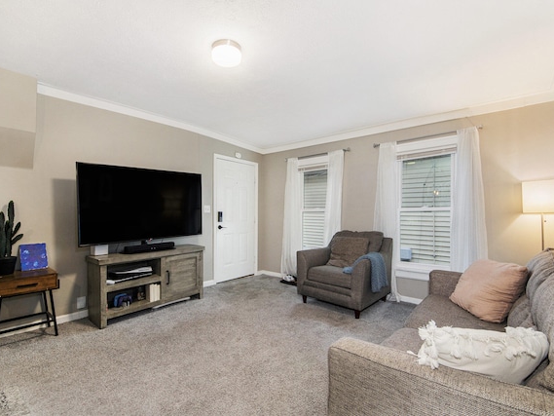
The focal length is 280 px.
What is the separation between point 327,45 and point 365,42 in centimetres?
28

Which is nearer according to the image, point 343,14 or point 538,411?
point 538,411

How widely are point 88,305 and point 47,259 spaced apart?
2.21 ft

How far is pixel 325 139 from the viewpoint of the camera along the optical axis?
4.57 metres

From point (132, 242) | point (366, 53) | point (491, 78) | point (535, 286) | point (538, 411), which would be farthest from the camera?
point (132, 242)

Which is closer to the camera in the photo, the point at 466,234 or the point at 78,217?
the point at 78,217

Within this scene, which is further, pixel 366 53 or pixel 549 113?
pixel 549 113

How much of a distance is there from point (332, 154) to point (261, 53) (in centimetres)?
241

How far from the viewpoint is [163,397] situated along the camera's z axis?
5.80 ft

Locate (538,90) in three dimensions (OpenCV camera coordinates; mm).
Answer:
(2675, -1205, 2917)

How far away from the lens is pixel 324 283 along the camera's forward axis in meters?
3.39

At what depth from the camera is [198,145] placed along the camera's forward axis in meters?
4.18

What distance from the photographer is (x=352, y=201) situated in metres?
4.24

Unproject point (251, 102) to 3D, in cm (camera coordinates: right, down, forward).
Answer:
(-30, -122, 323)

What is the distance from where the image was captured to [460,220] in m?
3.33

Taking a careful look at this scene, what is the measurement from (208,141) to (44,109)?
204cm

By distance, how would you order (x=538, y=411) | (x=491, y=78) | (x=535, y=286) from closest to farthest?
(x=538, y=411) → (x=535, y=286) → (x=491, y=78)

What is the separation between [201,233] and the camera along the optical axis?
3.93m

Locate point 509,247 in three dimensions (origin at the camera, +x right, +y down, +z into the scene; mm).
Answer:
(2561, 440, 3134)

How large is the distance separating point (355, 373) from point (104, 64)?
2930mm

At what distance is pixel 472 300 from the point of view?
1973 millimetres

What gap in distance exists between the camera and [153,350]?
93.1 inches

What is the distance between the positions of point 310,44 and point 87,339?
3.21 metres
